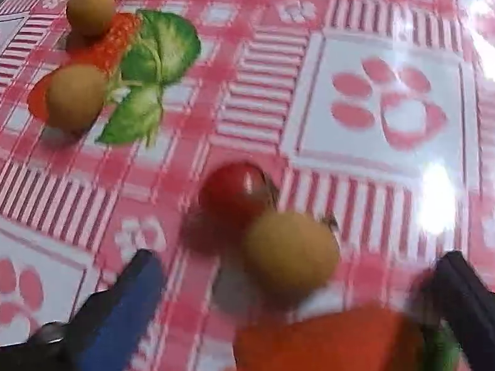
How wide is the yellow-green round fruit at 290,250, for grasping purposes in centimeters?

~2.6 cm

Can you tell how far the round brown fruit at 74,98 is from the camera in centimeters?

~13.3 cm

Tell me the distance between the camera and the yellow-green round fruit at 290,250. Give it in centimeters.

~9.8 cm

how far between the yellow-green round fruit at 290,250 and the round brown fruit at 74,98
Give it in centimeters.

~10.3 cm

